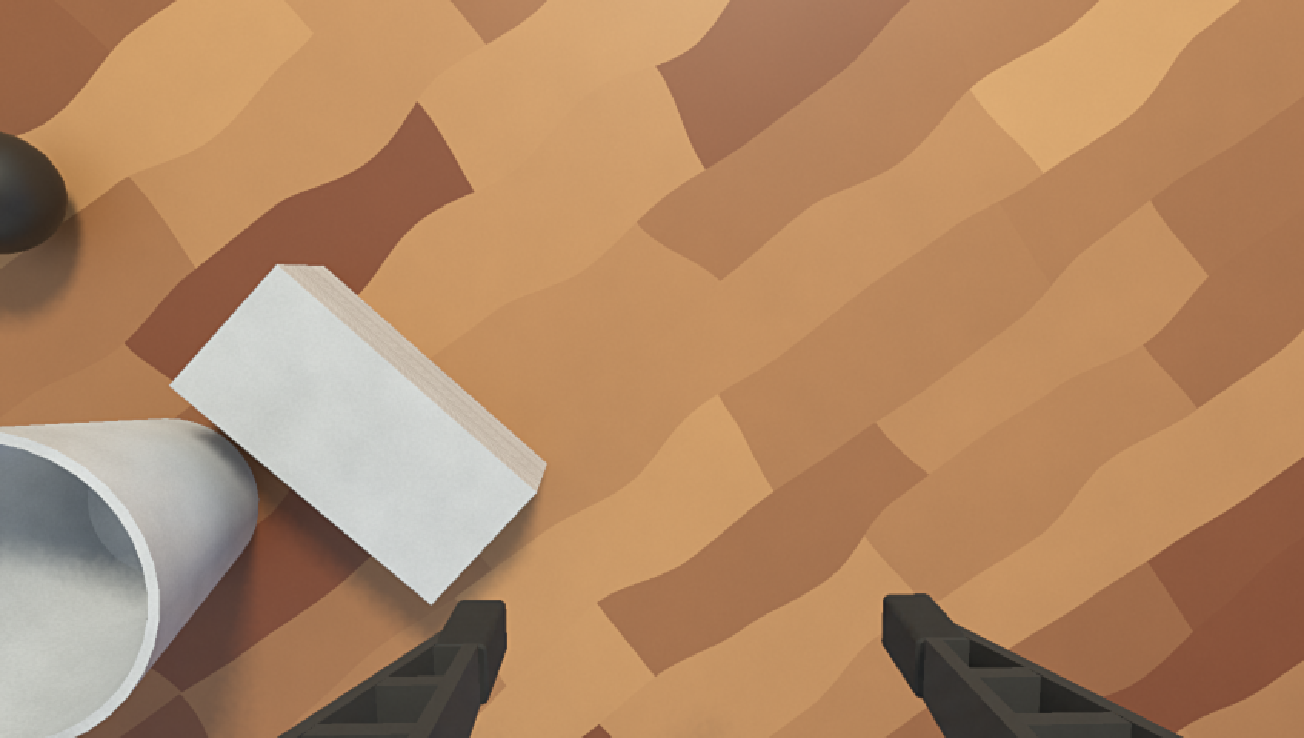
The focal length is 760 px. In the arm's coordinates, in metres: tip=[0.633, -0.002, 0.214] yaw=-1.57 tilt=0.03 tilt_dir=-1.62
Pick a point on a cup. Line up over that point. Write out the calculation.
Cup: at (94, 563)
Where the gripper would land: (658, 462)
Gap right in the image ≈ -0.201 m
Gap up in the image ≈ -0.030 m
Image right, in the arm's axes = (cos(yaw), sin(yaw)) = (cos(-1.57), sin(-1.57)) = (0.001, -1.000)
Image up, in the arm's axes = (-sin(yaw), cos(yaw)) = (1.000, 0.001)
Move = gap right × image right + gap up × image up = -0.201 × (0.001, -1.000) + (-0.030) × (1.000, 0.001) = (-0.030, 0.201) m
New position = tip + move = (0.633, -0.002) + (-0.030, 0.201) = (0.603, 0.199) m
Length of the move = √((-0.030)² + 0.201²) = 0.203 m
Lined up before moving (within 0.02 m)? 0.203 ≥ 0.02, so no
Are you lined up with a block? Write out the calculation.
Block: at (362, 426)
Where the gripper would land: (658, 462)
Gap right in the image ≈ -0.097 m
Gap up in the image ≈ 0.023 m
Image right, in the arm's axes = (cos(yaw), sin(yaw)) = (cos(-1.57), sin(-1.57)) = (0.001, -1.000)
Image up, in the arm's axes = (-sin(yaw), cos(yaw)) = (1.000, 0.001)
Move = gap right × image right + gap up × image up = -0.097 × (0.001, -1.000) + 0.023 × (1.000, 0.001) = (0.023, 0.097) m
New position = tip + move = (0.633, -0.002) + (0.023, 0.097) = (0.656, 0.095) m
Length of the move = √(0.023² + 0.097²) = 0.100 m
Lined up (within 0.02 m)? 0.100 ≥ 0.02, so no
